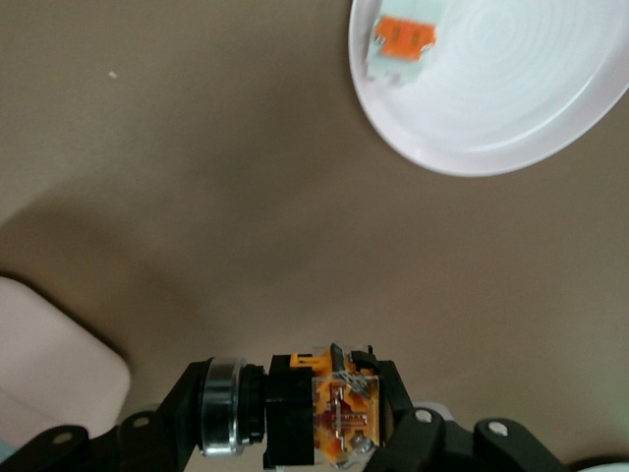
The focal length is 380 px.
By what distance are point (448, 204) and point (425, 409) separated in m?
0.226

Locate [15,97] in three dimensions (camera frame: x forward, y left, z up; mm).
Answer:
(276, 221, 102)

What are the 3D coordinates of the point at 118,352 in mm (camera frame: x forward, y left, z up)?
(415, 218, -127)

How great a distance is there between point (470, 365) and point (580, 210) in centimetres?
19.7

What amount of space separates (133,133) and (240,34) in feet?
0.365

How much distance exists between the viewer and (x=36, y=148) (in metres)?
0.297

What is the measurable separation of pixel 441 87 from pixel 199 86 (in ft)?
0.558

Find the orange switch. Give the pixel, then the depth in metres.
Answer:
(330, 413), 0.133 metres

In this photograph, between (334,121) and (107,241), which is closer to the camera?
(334,121)

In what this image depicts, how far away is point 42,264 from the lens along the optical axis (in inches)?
14.05

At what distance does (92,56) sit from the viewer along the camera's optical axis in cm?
26.0

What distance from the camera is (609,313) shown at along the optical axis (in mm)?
367

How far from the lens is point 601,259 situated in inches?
13.18

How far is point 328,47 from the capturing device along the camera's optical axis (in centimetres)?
25.3

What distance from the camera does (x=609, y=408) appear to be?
1.462 ft

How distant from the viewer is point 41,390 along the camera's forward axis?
31.7 centimetres

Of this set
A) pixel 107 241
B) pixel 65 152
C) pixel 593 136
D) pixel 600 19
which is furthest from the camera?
pixel 107 241

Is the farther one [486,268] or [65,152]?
[486,268]
